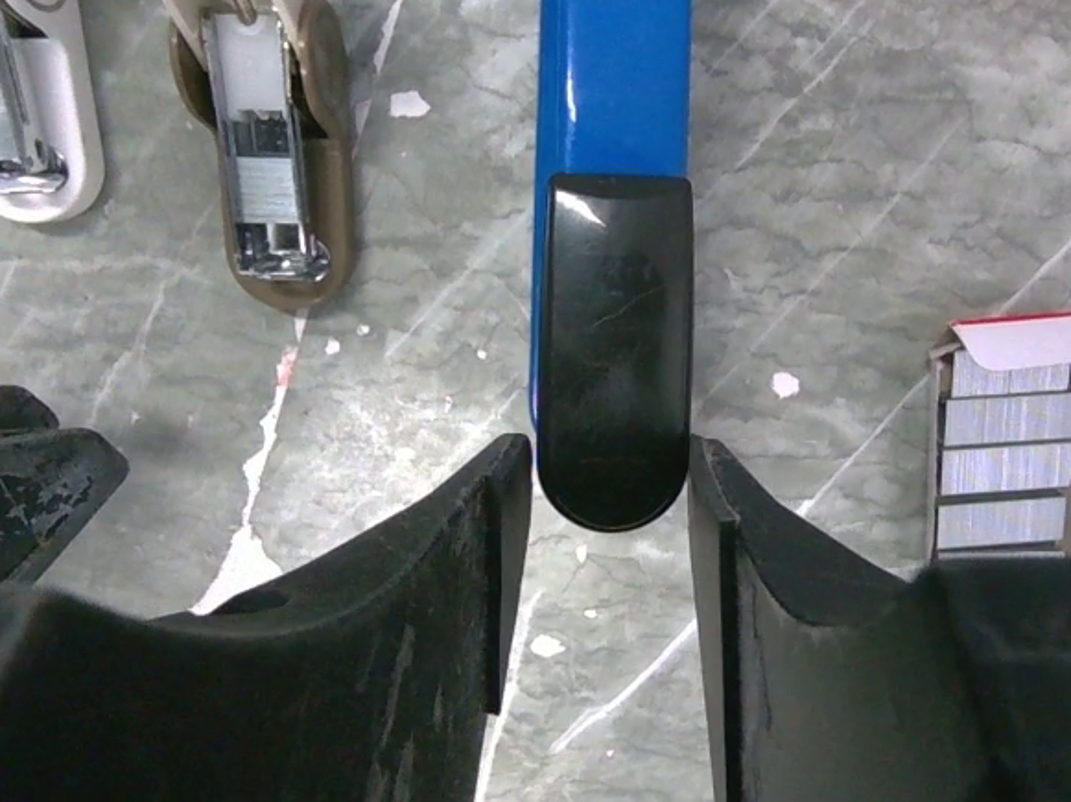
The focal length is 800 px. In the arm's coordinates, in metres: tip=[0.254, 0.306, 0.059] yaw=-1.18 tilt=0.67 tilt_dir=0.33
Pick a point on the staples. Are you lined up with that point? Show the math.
Staples: pixel (1011, 443)
Where the gripper would land, going straight down: (608, 456)
Error right in the picture ≈ 0.102 m
Error up in the picture ≈ -0.015 m
Picture right, in the arm's axes = (cos(yaw), sin(yaw)) = (cos(-1.18), sin(-1.18)) = (0.381, -0.925)
Picture up, in the arm's axes = (-sin(yaw), cos(yaw)) = (0.925, 0.381)
Move = error right · picture right + error up · picture up = 0.102 · (0.381, -0.925) + (-0.015) · (0.925, 0.381) = (0.025, -0.100) m
Goal = tip + move = (0.254, 0.306) + (0.025, -0.100) = (0.279, 0.206) m
Distance to move = √(0.025² + (-0.100)²) = 0.103 m
Lined up (within 0.02 m)? 0.103 ≥ 0.02, so no
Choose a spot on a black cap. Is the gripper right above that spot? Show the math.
Black cap: pixel (614, 360)
Where the gripper would land, going straight down: (608, 456)
Error right in the picture ≈ 0.002 m
Error up in the picture ≈ 0.020 m
Picture right, in the arm's axes = (cos(yaw), sin(yaw)) = (cos(-1.18), sin(-1.18)) = (0.381, -0.925)
Picture up, in the arm's axes = (-sin(yaw), cos(yaw)) = (0.925, 0.381)
Move = error right · picture right + error up · picture up = 0.002 · (0.381, -0.925) + 0.020 · (0.925, 0.381) = (0.019, 0.006) m
Goal = tip + move = (0.254, 0.306) + (0.019, 0.006) = (0.273, 0.312) m
Distance to move = √(0.019² + 0.006²) = 0.01992 m
Lined up (within 0.02 m)? 0.01992 < 0.02, so yes
